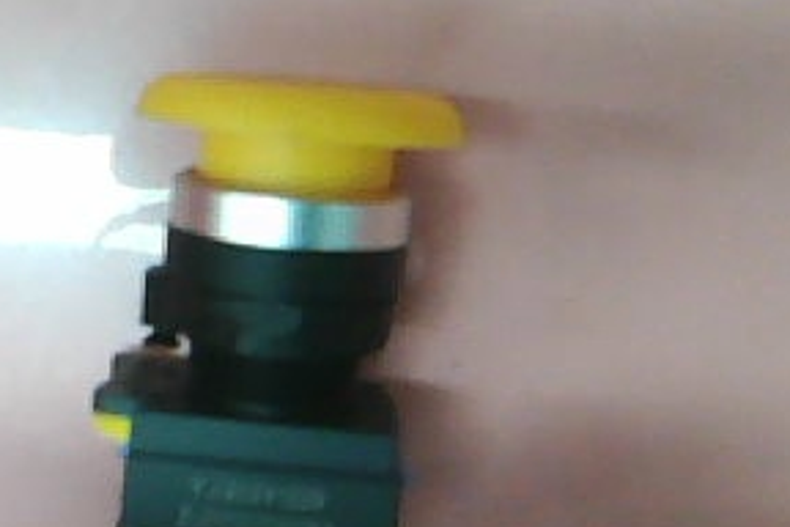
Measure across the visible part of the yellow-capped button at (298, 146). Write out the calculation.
Physical size ≈ 1.3 cm
Endpoints: (294, 197), (305, 79)
Size in pixels = √((305 − 294)² + (197 − 79)²) = 119 px
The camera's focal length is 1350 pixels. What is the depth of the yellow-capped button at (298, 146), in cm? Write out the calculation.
Depth = focal length × physical size ÷ size in pixels = 1350 × 1.3 ÷ 119 = 14.7 cm
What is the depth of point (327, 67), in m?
0.180
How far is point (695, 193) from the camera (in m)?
0.182
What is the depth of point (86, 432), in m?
0.187
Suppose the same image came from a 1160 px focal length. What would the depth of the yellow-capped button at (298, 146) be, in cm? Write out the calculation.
Depth = focal length × physical size ÷ size in pixels = 1160 × 1.3 ÷ 119 = 12.7 cm
